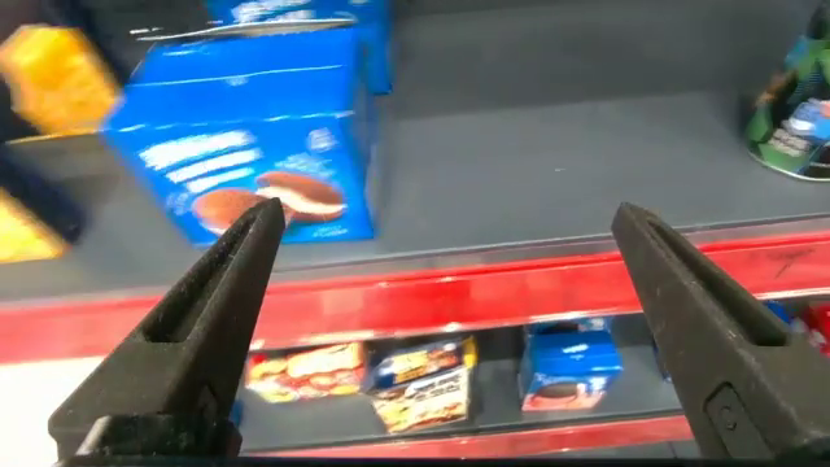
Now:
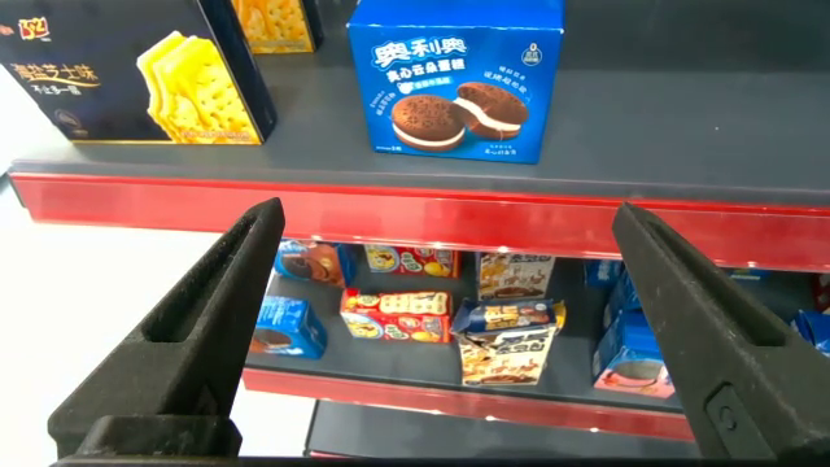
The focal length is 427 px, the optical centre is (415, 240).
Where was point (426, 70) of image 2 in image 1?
[210, 167]
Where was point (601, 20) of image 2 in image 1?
[445, 57]
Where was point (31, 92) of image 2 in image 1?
out of view
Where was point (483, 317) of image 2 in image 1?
[390, 369]
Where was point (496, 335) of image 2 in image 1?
[405, 387]
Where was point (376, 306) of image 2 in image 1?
[284, 371]
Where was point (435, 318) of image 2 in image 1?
[349, 372]
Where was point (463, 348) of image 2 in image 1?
[377, 404]
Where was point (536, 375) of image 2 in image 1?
[462, 411]
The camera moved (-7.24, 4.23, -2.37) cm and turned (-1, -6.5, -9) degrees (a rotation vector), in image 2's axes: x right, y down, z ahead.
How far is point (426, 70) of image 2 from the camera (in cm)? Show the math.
Match in image 1: (210, 167)
Lens distortion: small
Without the rotation = (210, 167) rotated by (1, 6.5, 9) degrees = (280, 136)
Shift in x = 280 − 426 = -146 px
Pixels from centre = 280 − 415 = -135 px
Depth = (focal length × move right − pixels from centre × move ahead) / shift = (427 × (-7.24) − (-135) × (-2.37)) / (-146) = (-3091.48 − 319.95) / (-146) = -3411.43 / (-146) = 23.4 cm
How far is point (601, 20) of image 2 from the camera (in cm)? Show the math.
Match in image 1: (445, 57)
Lens distortion: small
Without the rotation = (445, 57) rotated by (1, 6.5, 9) degrees = (524, 56)
Shift in x = 524 − 601 = -77 px
Pixels from centre = 524 − 415 = 109 px
Depth = (focal length × move right − pixels from centre × move ahead) / shift = (427 × (-7.24) − 109 × (-2.37)) / (-77) = (-3091.48 − (-258.33)) / (-77) = -2833.15 / (-77) = 36.8 cm
